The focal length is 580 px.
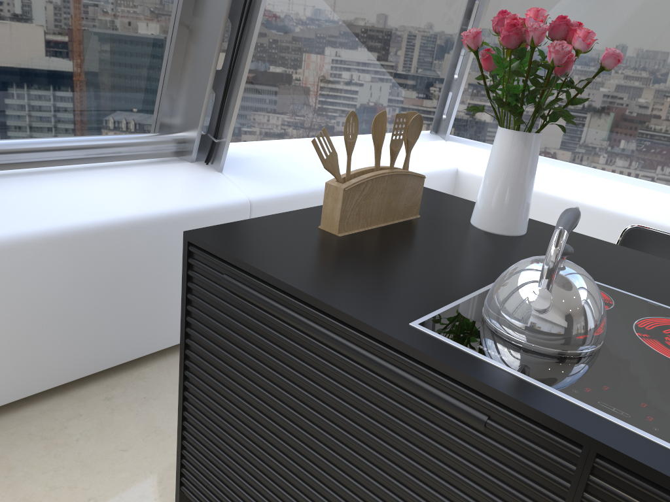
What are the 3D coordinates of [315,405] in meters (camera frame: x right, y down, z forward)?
(-0.04, 0.31, 1.17)

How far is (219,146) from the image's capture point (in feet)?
8.21

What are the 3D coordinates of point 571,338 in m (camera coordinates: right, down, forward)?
(0.40, 0.15, 0.99)

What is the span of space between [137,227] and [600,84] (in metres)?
2.74

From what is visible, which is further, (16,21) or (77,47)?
(77,47)

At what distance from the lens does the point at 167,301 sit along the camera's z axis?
7.51ft

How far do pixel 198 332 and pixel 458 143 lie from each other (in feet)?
9.80

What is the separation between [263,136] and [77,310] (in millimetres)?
1426

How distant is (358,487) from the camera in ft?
3.67

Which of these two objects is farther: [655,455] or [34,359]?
[34,359]

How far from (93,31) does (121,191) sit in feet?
1.92

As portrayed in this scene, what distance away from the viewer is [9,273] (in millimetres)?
1791

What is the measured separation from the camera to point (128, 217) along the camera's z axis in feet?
6.74

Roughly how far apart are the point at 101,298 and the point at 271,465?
1068 mm

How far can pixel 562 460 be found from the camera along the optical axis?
32.6 inches

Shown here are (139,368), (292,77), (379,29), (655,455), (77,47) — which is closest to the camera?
(655,455)

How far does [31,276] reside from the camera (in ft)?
6.06

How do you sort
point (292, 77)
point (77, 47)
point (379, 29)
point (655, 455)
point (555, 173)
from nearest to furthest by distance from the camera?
point (655, 455)
point (77, 47)
point (292, 77)
point (379, 29)
point (555, 173)

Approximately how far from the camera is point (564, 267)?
3.39 feet

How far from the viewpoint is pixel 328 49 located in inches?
119

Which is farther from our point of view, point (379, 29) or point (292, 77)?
point (379, 29)

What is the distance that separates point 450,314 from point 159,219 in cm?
138

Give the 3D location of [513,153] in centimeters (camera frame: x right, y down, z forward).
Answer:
(48, -26, 156)
